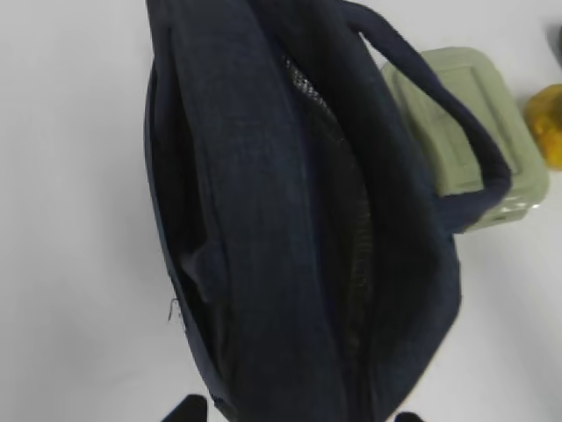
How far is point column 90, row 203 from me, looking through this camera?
376 mm.
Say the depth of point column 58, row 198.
376 mm.
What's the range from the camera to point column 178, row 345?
357 mm.
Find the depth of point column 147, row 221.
375 mm.
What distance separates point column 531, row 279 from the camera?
381 mm.
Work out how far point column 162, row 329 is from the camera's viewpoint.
359 mm.
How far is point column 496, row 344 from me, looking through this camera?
368 mm.
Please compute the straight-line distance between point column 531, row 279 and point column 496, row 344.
65 mm.
